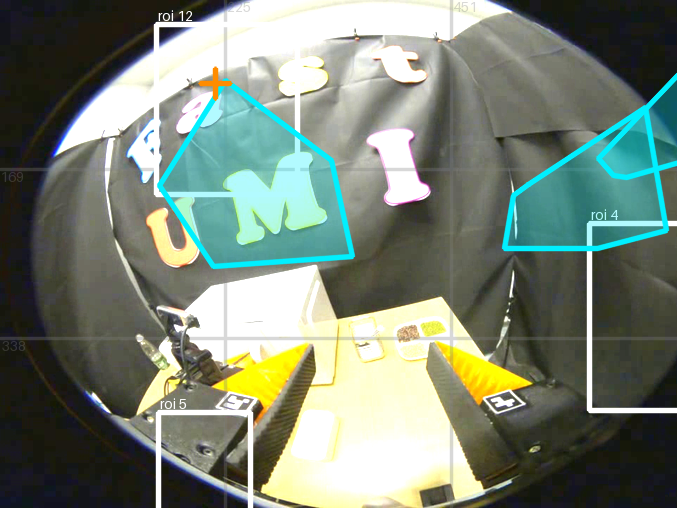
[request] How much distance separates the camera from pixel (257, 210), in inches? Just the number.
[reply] 31.6
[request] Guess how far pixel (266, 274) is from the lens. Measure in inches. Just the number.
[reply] 34.1
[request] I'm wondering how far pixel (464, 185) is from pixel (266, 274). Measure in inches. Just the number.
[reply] 33.6
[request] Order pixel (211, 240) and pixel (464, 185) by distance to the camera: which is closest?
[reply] pixel (464, 185)
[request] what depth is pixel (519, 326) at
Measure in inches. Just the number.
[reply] 31.7
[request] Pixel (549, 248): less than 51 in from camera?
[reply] Yes
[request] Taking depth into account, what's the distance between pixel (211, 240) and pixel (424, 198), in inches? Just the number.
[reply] 33.2
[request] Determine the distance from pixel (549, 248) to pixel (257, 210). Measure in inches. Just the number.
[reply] 43.8
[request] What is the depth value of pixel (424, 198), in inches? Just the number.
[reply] 29.0
